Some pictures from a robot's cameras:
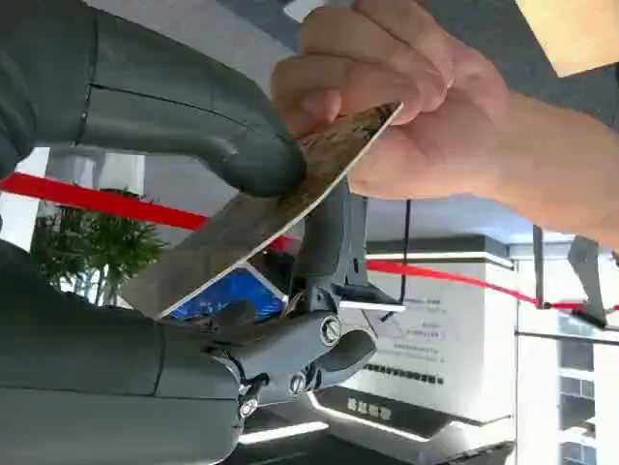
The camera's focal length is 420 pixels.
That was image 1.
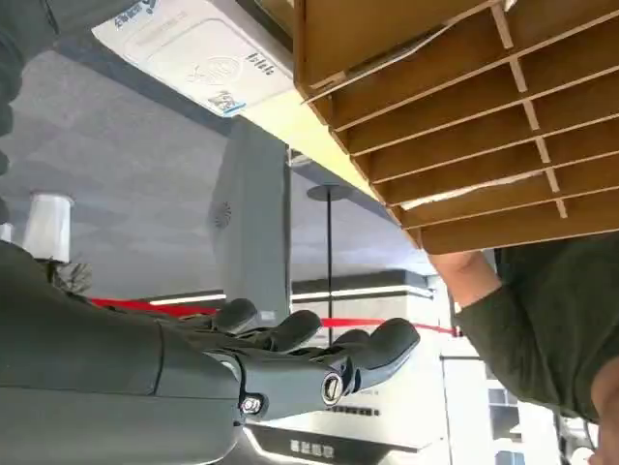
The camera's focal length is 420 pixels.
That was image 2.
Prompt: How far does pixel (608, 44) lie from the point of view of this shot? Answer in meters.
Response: 0.19

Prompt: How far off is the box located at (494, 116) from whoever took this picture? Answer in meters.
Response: 0.24

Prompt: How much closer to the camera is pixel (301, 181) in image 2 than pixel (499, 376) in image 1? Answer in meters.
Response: 1.82

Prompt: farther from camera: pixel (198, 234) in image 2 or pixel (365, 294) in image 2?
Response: pixel (365, 294) in image 2

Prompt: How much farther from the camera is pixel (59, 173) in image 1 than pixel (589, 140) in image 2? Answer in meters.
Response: 3.02

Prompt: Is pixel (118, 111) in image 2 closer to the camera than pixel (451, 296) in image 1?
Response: Yes.

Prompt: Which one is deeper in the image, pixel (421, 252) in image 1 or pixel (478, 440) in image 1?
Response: pixel (421, 252) in image 1

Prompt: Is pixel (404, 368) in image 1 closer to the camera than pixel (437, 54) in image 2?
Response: No.

